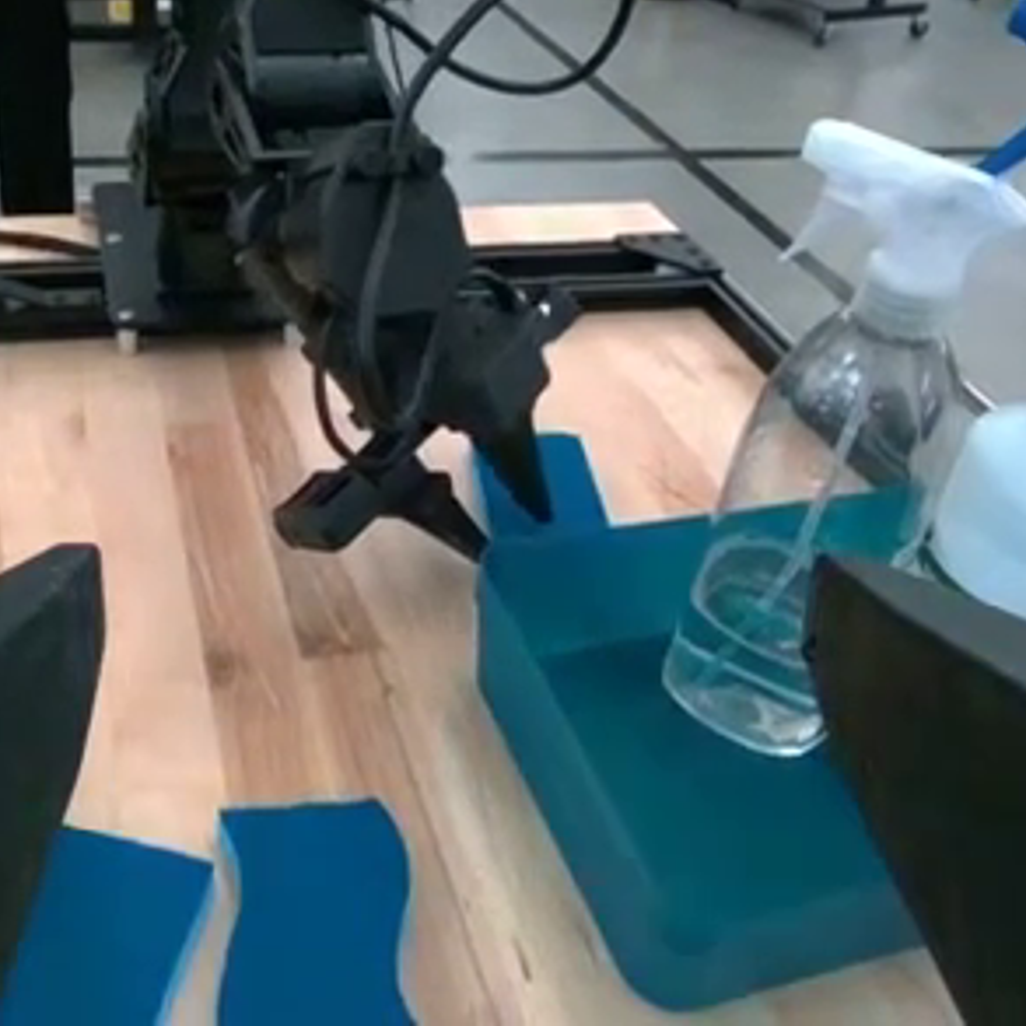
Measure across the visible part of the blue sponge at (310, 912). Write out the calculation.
True size ≈ 5.9 cm
Endpoints: (239, 912), (404, 912)
Size in the image = 404 - 239 = 165 px
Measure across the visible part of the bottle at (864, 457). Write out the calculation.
True size ≈ 7.0 cm
Endpoints: (751, 420), (937, 481)
Size in the image = sqrt((937 - 751)^2 + (481 - 420)^2) = 196 px
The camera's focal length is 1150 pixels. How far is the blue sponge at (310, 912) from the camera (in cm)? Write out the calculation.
Depth = focal length * true size / size in the image = 1150 * 5.9 / 165 = 41.1 cm
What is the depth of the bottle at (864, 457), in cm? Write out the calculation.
Depth = focal length * true size / size in the image = 1150 * 7.0 / 196 = 41.1 cm
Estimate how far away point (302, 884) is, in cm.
41.4
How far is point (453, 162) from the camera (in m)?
3.332
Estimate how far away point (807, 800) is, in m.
0.476
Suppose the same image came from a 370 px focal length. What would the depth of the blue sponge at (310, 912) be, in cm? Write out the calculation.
Depth = focal length * true size / size in the image = 370 * 5.9 / 165 = 13.2 cm
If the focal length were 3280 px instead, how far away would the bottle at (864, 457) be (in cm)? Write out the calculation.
Depth = focal length * true size / size in the image = 3280 * 7.0 / 196 = 117.1 cm
